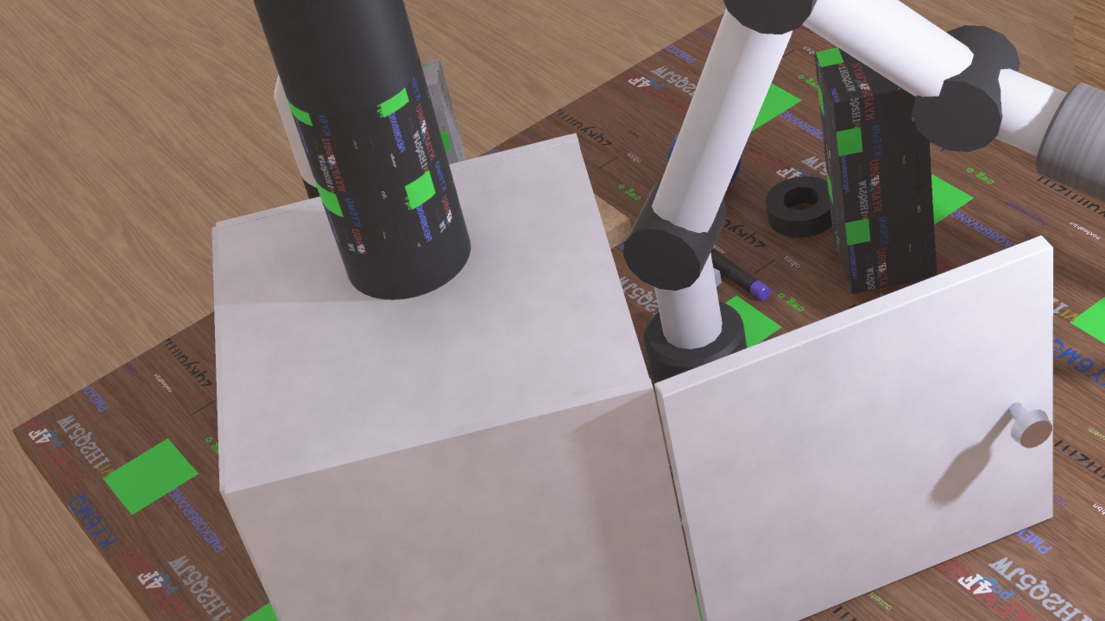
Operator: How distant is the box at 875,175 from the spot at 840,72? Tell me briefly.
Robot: I get 9 centimeters.
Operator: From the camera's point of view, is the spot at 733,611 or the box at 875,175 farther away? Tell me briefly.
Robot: The box at 875,175, it's more distant.
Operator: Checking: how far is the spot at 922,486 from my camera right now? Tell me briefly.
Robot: Depth: 124 centimeters.
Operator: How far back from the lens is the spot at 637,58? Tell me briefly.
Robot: Maybe 304 centimeters.
